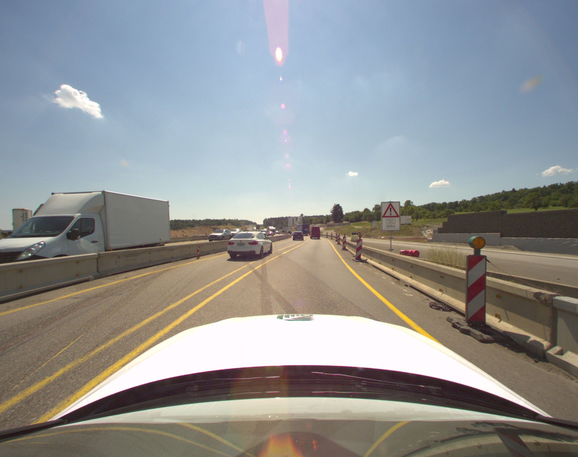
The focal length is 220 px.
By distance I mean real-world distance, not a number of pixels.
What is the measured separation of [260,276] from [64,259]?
5391mm

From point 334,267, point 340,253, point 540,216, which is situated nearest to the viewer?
point 334,267

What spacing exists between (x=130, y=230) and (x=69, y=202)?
7.60 ft

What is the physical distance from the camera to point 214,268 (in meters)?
8.97

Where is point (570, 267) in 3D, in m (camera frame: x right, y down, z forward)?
(18.35, 2.51, 14.24)

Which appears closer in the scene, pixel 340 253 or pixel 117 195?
pixel 117 195

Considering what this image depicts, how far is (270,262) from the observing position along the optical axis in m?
10.9

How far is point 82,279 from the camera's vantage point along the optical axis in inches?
262

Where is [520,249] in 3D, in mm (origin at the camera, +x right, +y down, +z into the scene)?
(27156, 2437, 25693)

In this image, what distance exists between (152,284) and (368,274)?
690cm

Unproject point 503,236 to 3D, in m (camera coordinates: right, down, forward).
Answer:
(28.11, 1.07, 28.83)

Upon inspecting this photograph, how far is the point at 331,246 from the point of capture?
933 inches

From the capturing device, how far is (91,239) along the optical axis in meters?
8.43

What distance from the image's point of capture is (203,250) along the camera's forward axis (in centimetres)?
1399

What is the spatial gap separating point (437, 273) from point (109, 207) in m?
11.7

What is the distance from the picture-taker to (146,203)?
11.2 metres

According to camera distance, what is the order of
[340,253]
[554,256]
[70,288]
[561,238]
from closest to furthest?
[70,288] → [340,253] → [554,256] → [561,238]

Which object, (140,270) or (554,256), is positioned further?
(554,256)

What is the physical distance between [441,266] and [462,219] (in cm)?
3796

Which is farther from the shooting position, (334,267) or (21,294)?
(334,267)

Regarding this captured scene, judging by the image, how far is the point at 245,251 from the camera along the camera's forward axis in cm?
1083

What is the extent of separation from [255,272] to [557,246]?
33.8m

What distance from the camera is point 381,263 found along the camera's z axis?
9.32 metres
